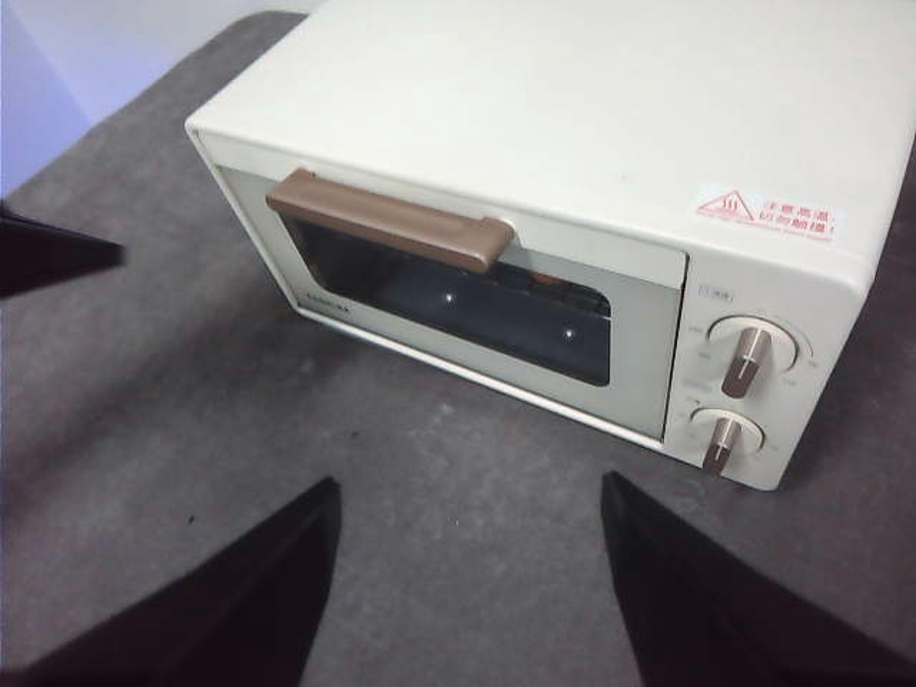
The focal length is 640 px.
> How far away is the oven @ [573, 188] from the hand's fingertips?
The distance separating the oven @ [573, 188] from the fingertips is 0.195 meters.
